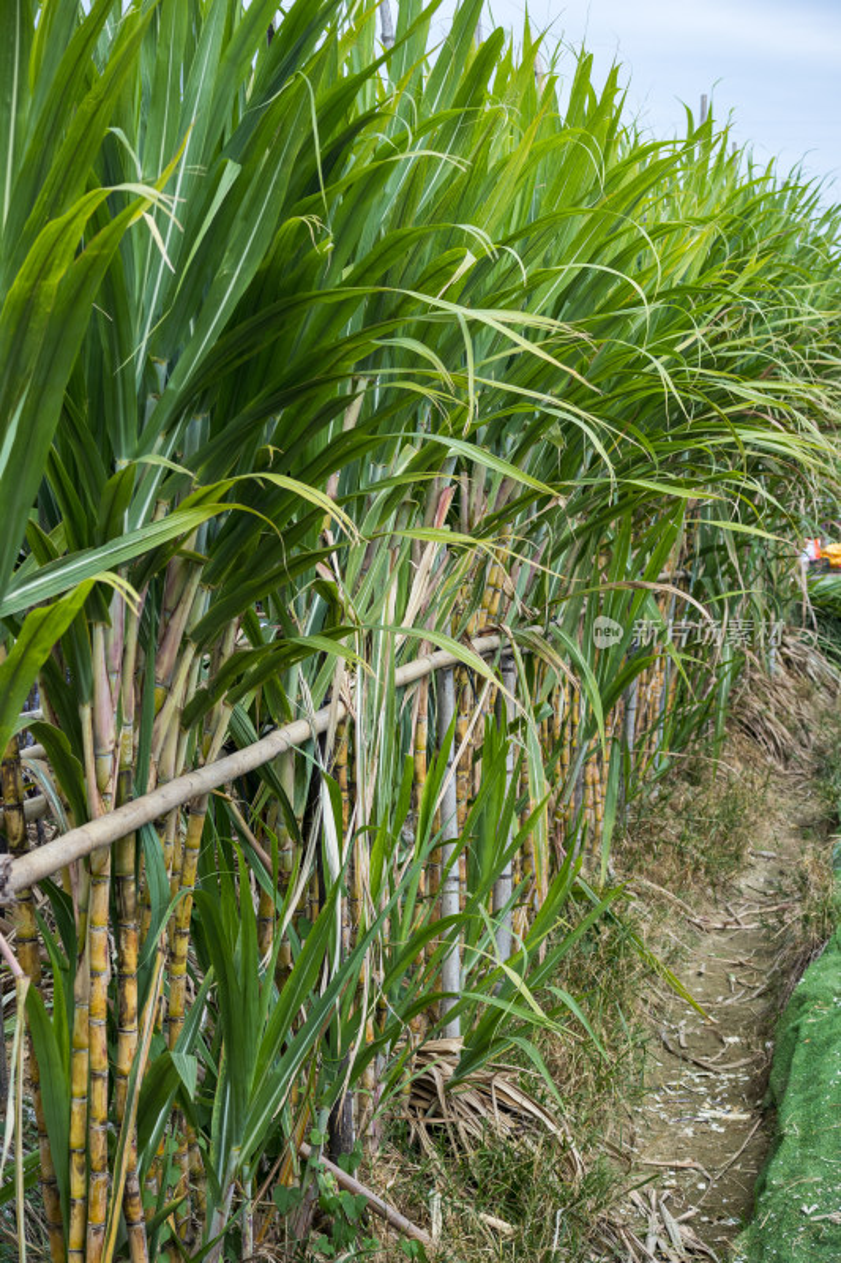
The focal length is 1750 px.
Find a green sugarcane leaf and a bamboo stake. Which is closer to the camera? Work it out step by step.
Green sugarcane leaf: pixel (52, 1088), depth ≈ 282.8 cm
Bamboo stake: pixel (371, 1199), depth ≈ 352.5 cm
Compare the depths: 282.8 < 352.5
Closer to the camera: green sugarcane leaf
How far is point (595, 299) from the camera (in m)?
4.001
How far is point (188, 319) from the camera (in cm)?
274.5
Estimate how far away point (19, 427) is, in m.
2.380
